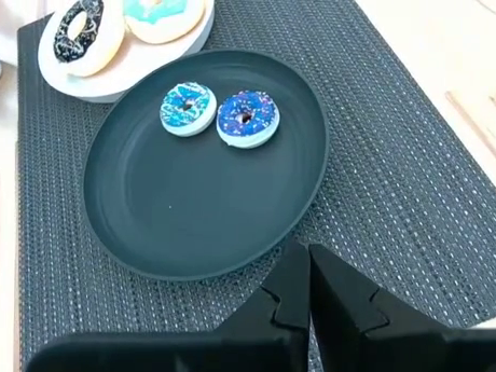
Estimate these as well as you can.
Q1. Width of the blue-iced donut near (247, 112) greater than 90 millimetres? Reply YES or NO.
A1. NO

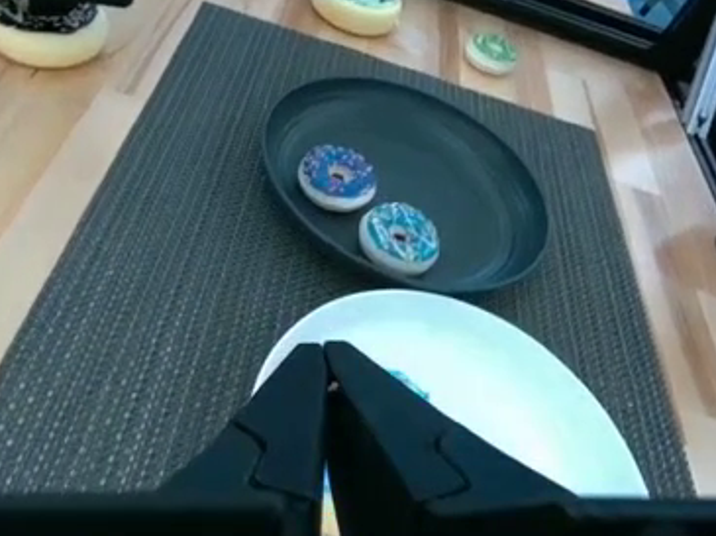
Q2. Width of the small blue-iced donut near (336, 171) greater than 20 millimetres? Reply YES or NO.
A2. YES

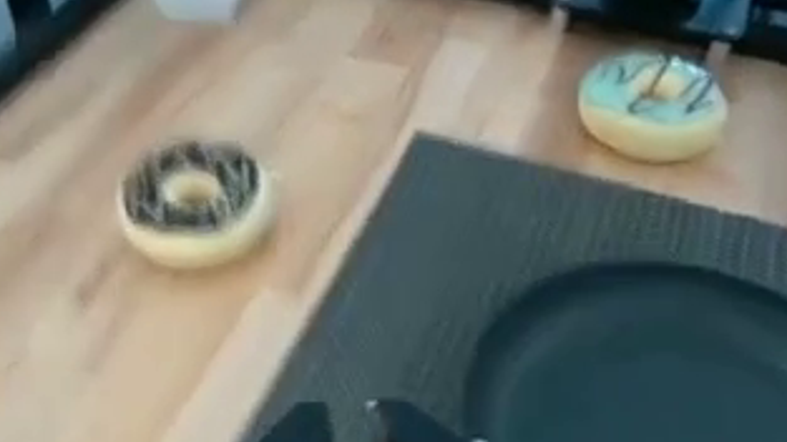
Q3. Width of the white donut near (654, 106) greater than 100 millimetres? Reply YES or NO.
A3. NO

